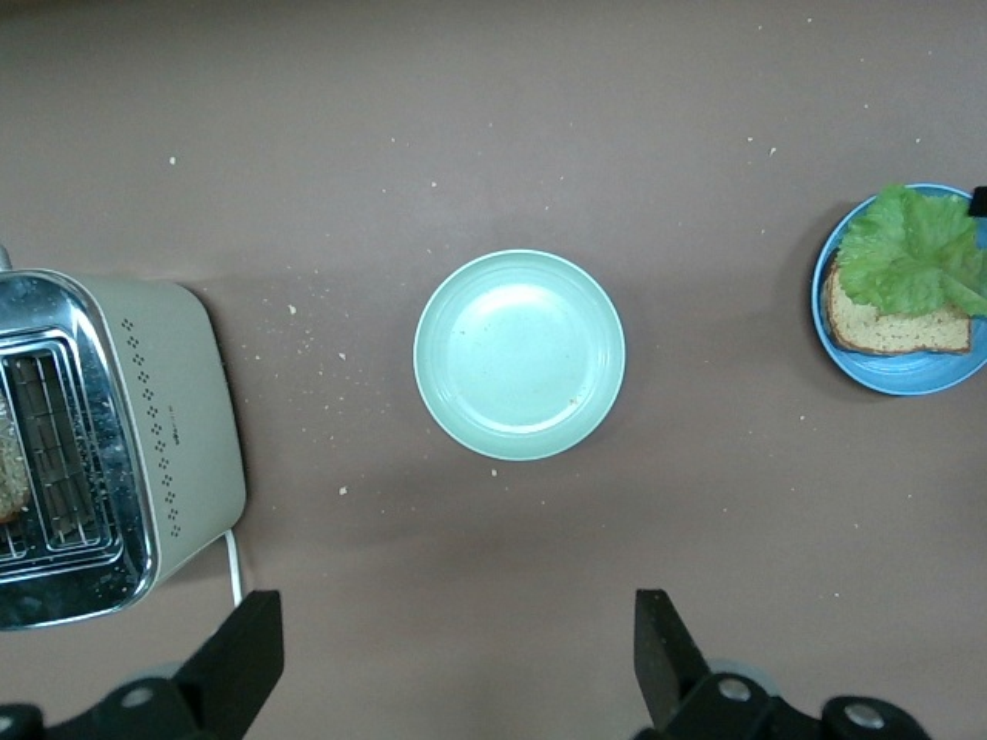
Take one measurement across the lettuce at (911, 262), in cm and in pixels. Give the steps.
Physical span ≈ 11.4 cm
Opposite edges: (911, 188), (911, 313)
Span in pixels = 313 - 188 = 125 px
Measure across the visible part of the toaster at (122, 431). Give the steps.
Physical span ≈ 24.3 cm
Opposite edges: (122, 279), (122, 608)
Span in pixels = 608 - 279 = 329 px
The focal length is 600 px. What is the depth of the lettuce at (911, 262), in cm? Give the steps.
Depth = focal length × physical span / span in pixels = 600 × 11.4 / 125 = 54.7 cm
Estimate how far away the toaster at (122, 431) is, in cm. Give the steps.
Depth = focal length × physical span / span in pixels = 600 × 24.3 / 329 = 44.3 cm
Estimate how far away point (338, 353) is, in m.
0.58
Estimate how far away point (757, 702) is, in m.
0.10
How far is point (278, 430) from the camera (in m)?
0.59
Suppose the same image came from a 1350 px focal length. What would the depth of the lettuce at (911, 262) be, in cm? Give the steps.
Depth = focal length × physical span / span in pixels = 1350 × 11.4 / 125 = 123.1 cm
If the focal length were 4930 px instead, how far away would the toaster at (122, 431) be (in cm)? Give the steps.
Depth = focal length × physical span / span in pixels = 4930 × 24.3 / 329 = 364.1 cm
